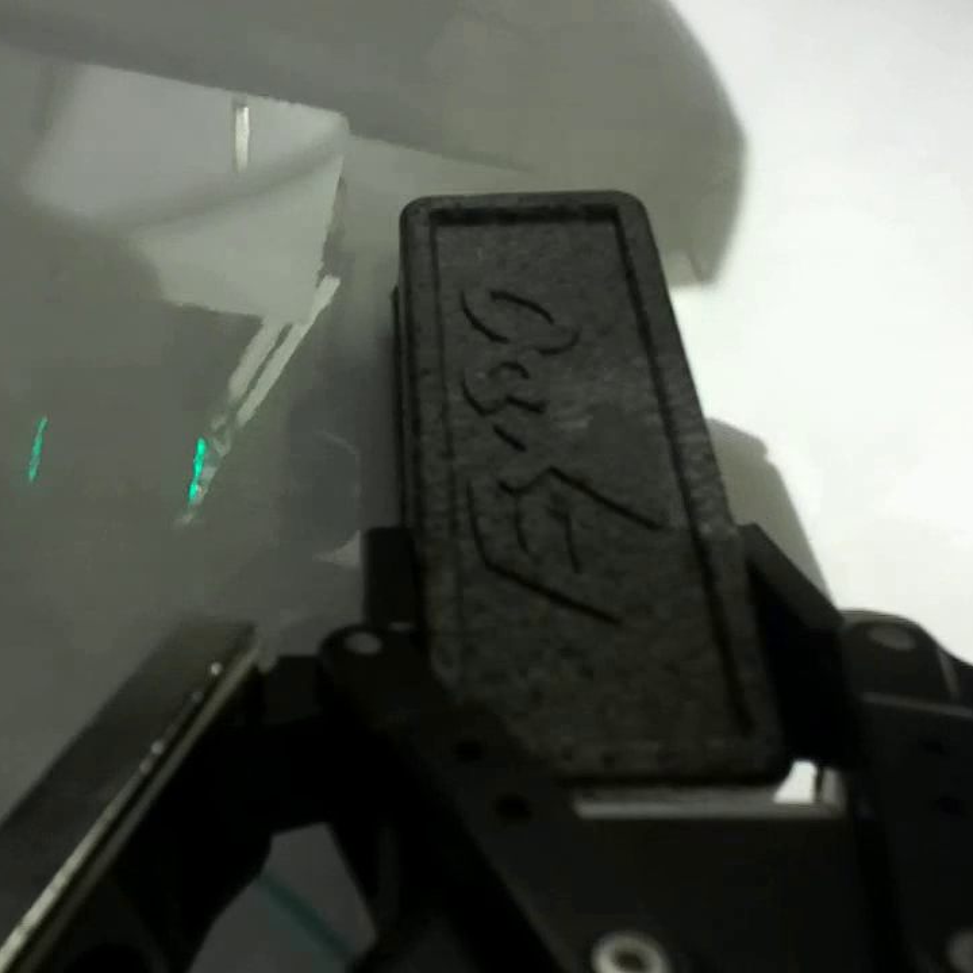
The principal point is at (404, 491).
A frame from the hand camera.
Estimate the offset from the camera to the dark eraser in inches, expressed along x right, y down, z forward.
(1.1, -0.7, 6.4)
